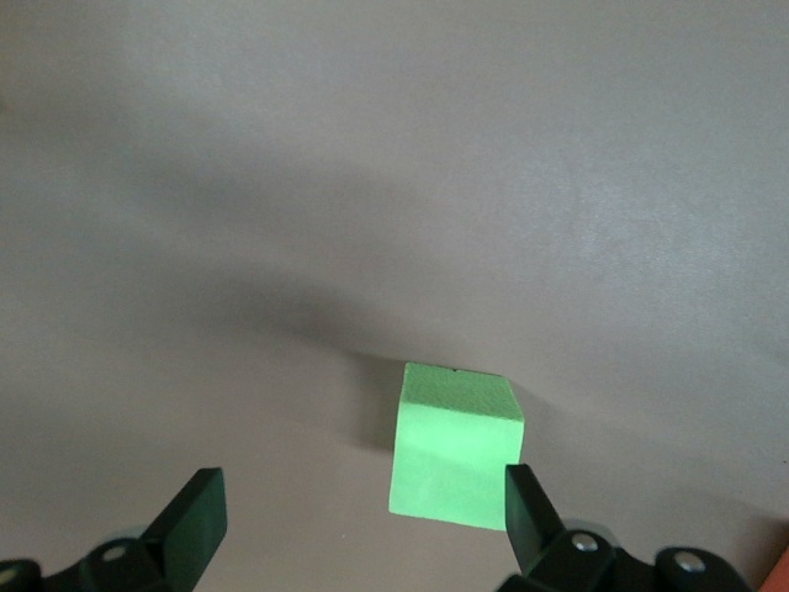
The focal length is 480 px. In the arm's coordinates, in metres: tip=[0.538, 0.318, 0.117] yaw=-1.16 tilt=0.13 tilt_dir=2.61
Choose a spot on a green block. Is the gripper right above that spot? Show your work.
Green block: at (455, 460)
Where the gripper would land: (397, 360)
Gap right in the picture ≈ 0.033 m
Gap up in the picture ≈ -0.031 m
Picture right, in the arm's axes = (cos(yaw), sin(yaw)) = (cos(-1.16), sin(-1.16)) = (0.399, -0.917)
Picture up, in the arm's axes = (-sin(yaw), cos(yaw)) = (0.917, 0.399)
Move = gap right × picture right + gap up × picture up = 0.033 × (0.399, -0.917) + (-0.031) × (0.917, 0.399) = (-0.015, -0.043) m
New position = tip + move = (0.538, 0.318) + (-0.015, -0.043) = (0.523, 0.275) m
Length of the move = √((-0.015)² + (-0.043)²) = 0.046 m
Lined up (within 0.02 m)? 0.046 ≥ 0.02, so no
